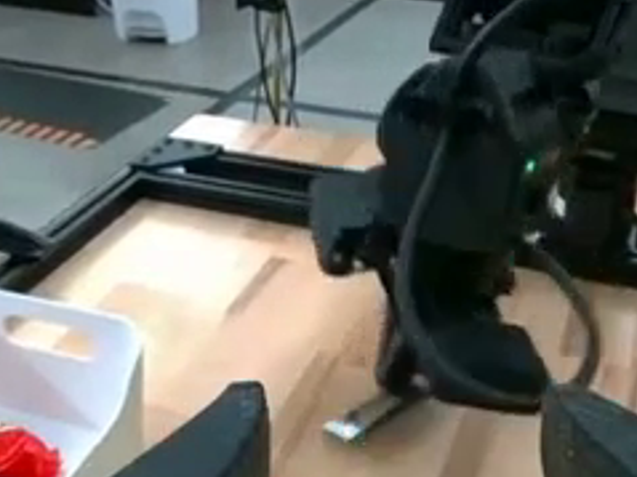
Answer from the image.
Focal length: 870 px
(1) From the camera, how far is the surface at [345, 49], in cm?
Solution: 375
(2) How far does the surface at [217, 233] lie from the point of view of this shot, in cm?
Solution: 68
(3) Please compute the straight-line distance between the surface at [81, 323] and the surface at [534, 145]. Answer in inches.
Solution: 10
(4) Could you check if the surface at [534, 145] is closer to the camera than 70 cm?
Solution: Yes.
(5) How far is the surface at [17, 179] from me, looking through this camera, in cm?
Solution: 282
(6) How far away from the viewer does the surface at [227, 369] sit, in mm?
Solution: 534
